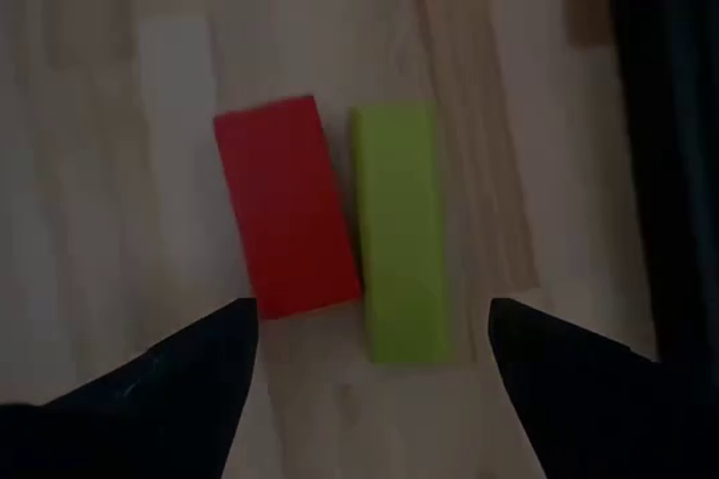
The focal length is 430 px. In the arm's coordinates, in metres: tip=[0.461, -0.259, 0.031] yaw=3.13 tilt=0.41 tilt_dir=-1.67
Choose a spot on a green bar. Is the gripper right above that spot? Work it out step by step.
Green bar: pixel (402, 229)
Where the gripper would land: (369, 307)
Offset right in the image ≈ 0.010 m
Offset up in the image ≈ 0.023 m
Image right, in the arm's axes = (cos(yaw), sin(yaw)) = (cos(3.13), sin(3.13)) = (-1.000, 0.012)
Image up, in the arm's axes = (-sin(yaw), cos(yaw)) = (-0.012, -1.000)
Move = offset right × image right + offset up × image up = 0.010 × (-1.000, 0.012) + 0.023 × (-0.012, -1.000) = (-0.010, -0.023) m
Goal = tip + move = (0.461, -0.259) + (-0.010, -0.023) = (0.451, -0.282) m
Distance to move = √((-0.010)² + (-0.023)²) = 0.025 m
Lined up (within 0.02 m)? 0.025 ≥ 0.02, so no
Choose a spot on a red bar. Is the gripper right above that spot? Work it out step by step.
Red bar: pixel (288, 208)
Where the gripper would land: (369, 307)
Offset right in the image ≈ -0.023 m
Offset up in the image ≈ 0.028 m
Image right, in the arm's axes = (cos(yaw), sin(yaw)) = (cos(3.13), sin(3.13)) = (-1.000, 0.012)
Image up, in the arm's axes = (-sin(yaw), cos(yaw)) = (-0.012, -1.000)
Move = offset right × image right + offset up × image up = -0.023 × (-1.000, 0.012) + 0.028 × (-0.012, -1.000) = (0.023, -0.028) m
Goal = tip + move = (0.461, -0.259) + (0.023, -0.028) = (0.484, -0.287) m
Distance to move = √(0.023² + (-0.028)²) = 0.036 m
Lined up (within 0.02 m)? 0.036 ≥ 0.02, so no
